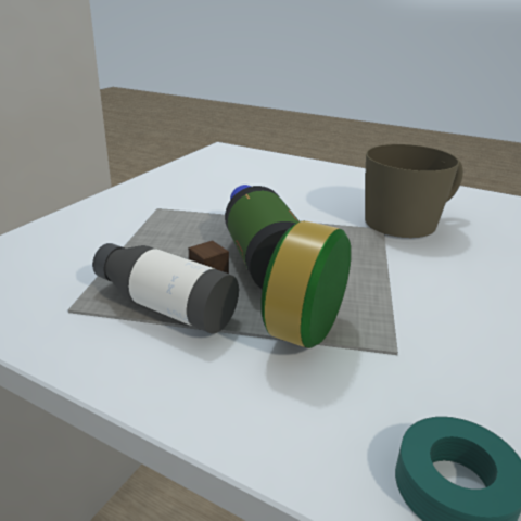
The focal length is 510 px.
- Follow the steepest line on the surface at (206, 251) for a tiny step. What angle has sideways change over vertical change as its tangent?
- 89 deg.
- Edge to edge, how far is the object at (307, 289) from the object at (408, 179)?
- 149 mm.
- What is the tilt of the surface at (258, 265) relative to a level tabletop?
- 90 deg.
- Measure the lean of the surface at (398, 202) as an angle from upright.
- 6 deg.
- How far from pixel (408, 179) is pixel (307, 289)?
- 229 mm.
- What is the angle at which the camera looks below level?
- 29 deg.
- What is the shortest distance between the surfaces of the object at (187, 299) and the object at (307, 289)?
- 35 mm.
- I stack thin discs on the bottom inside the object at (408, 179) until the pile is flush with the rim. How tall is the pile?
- 69 mm.
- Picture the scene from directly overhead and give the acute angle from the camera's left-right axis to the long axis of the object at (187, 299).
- 31 deg.
